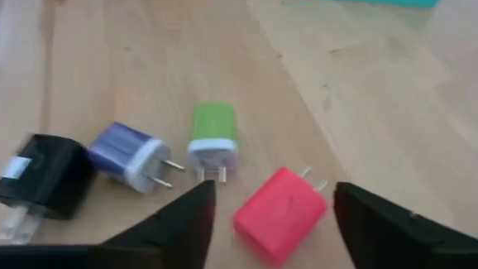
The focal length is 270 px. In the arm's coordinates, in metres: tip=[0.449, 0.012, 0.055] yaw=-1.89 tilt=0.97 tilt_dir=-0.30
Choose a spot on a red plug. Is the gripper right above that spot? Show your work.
Red plug: at (279, 215)
Going straight down, the gripper lands at: (271, 210)
Error right in the image ≈ 0.004 m
Error up in the image ≈ -0.003 m
Image right, in the arm's axes = (cos(yaw), sin(yaw)) = (cos(-1.89), sin(-1.89)) = (-0.314, -0.949)
Image up, in the arm's axes = (-sin(yaw), cos(yaw)) = (0.949, -0.314)
Move = error right × image right + error up × image up = 0.004 × (-0.314, -0.949) + (-0.003) × (0.949, -0.314) = (-0.004, -0.003) m
Goal = tip + move = (0.449, 0.012) + (-0.004, -0.003) = (0.445, 0.009) m
Length of the move = √((-0.004)² + (-0.003)²) = 0.005 m
Lined up (within 0.02 m)? 0.005 < 0.02, so yes
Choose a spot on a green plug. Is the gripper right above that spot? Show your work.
Green plug: at (212, 135)
Going straight down, the gripper lands at: (271, 210)
Error right in the image ≈ -0.032 m
Error up in the image ≈ 0.044 m
Image right, in the arm's axes = (cos(yaw), sin(yaw)) = (cos(-1.89), sin(-1.89)) = (-0.314, -0.949)
Image up, in the arm's axes = (-sin(yaw), cos(yaw)) = (0.949, -0.314)
Move = error right × image right + error up × image up = -0.032 × (-0.314, -0.949) + 0.044 × (0.949, -0.314) = (0.052, 0.017) m
Goal = tip + move = (0.449, 0.012) + (0.052, 0.017) = (0.501, 0.029) m
Length of the move = √(0.052² + 0.017²) = 0.055 m
Lined up (within 0.02 m)? 0.055 ≥ 0.02, so no
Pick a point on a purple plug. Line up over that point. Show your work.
Purple plug: at (129, 156)
Going straight down, the gripper lands at: (271, 210)
Error right in the image ≈ -0.076 m
Error up in the image ≈ 0.031 m
Image right, in the arm's axes = (cos(yaw), sin(yaw)) = (cos(-1.89), sin(-1.89)) = (-0.314, -0.949)
Image up, in the arm's axes = (-sin(yaw), cos(yaw)) = (0.949, -0.314)
Move = error right × image right + error up × image up = -0.076 × (-0.314, -0.949) + 0.031 × (0.949, -0.314) = (0.053, 0.062) m
Goal = tip + move = (0.449, 0.012) + (0.053, 0.062) = (0.502, 0.074) m
Length of the move = √(0.053² + 0.062²) = 0.082 m
Lined up already (within 0.02 m)? 0.082 ≥ 0.02, so no
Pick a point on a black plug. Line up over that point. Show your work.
Black plug: at (42, 178)
Going straight down, the gripper lands at: (271, 210)
Error right in the image ≈ -0.116 m
Error up in the image ≈ 0.015 m
Image right, in the arm's axes = (cos(yaw), sin(yaw)) = (cos(-1.89), sin(-1.89)) = (-0.314, -0.949)
Image up, in the arm's axes = (-sin(yaw), cos(yaw)) = (0.949, -0.314)
Move = error right × image right + error up × image up = -0.116 × (-0.314, -0.949) + 0.015 × (0.949, -0.314) = (0.051, 0.105) m
Goal = tip + move = (0.449, 0.012) + (0.051, 0.105) = (0.500, 0.117) m
Length of the move = √(0.051² + 0.105²) = 0.117 m
Lined up already (within 0.02 m)? 0.117 ≥ 0.02, so no
